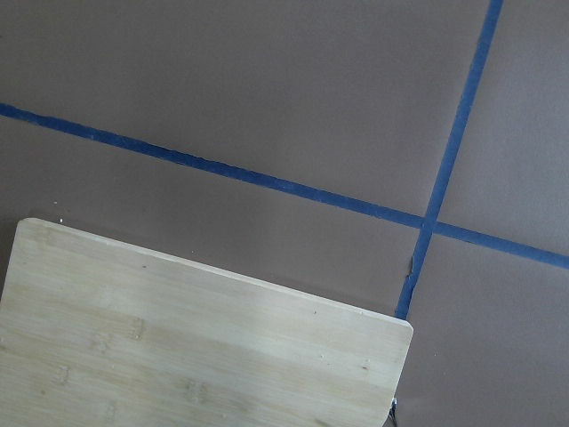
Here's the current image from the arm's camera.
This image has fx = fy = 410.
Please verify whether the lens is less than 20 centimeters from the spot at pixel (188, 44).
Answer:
No
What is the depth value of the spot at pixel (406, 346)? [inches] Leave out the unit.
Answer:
13.0
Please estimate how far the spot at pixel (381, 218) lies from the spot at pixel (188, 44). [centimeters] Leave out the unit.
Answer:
21.2
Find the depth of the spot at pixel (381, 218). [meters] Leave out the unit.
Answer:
0.338
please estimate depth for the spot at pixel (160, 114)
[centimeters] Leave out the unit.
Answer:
33.6
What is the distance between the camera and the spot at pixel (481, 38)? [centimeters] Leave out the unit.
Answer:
32.6
